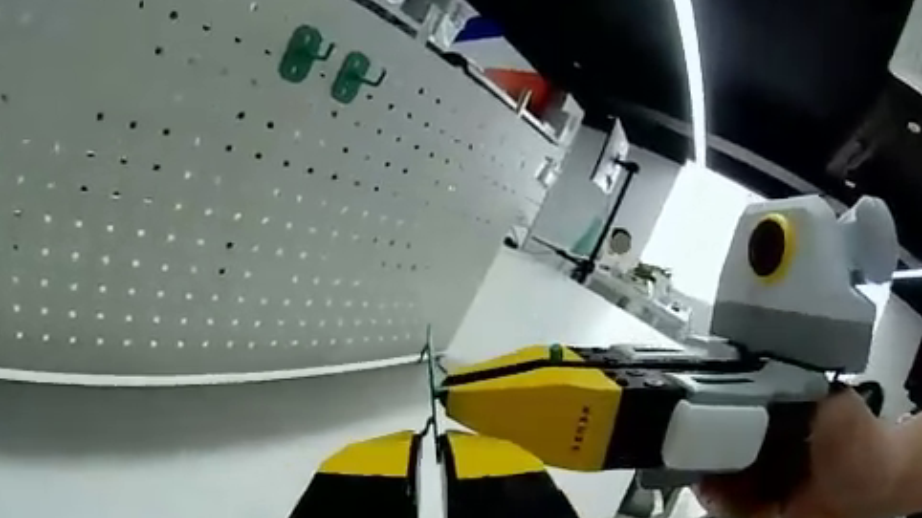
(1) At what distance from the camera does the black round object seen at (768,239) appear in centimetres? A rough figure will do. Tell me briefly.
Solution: About 12 cm from the camera.
